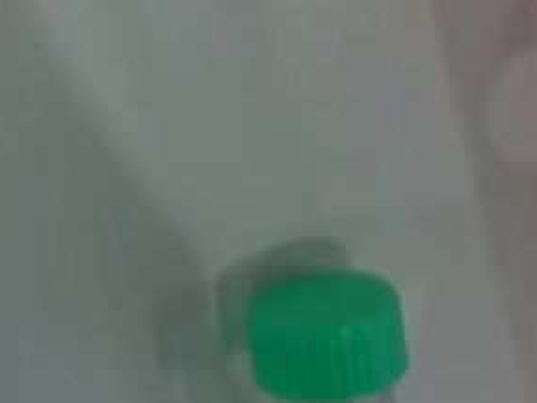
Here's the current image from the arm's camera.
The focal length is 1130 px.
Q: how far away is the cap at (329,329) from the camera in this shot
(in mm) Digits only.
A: 147
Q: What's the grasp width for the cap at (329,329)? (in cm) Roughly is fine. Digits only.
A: 2
